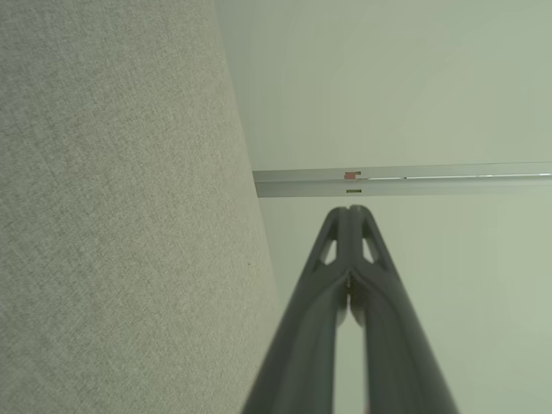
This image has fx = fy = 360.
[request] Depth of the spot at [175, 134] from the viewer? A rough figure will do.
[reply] 29 centimetres
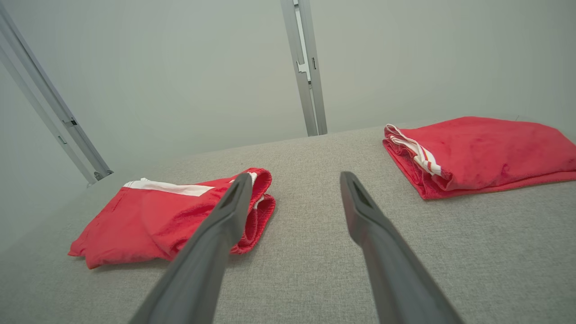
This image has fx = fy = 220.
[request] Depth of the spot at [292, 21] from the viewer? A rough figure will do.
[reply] 65 centimetres
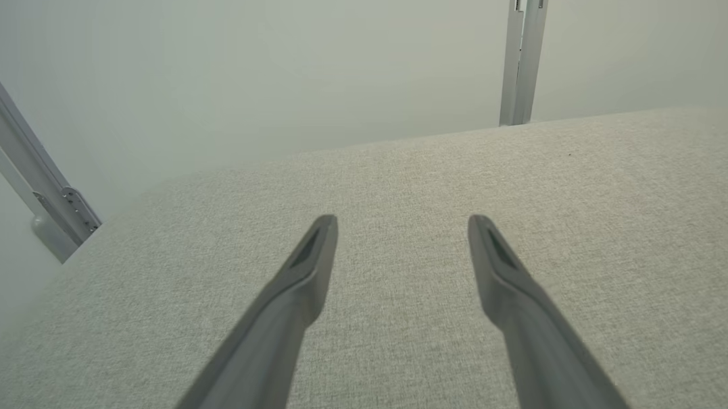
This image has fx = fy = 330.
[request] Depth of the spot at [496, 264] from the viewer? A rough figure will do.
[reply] 8 centimetres
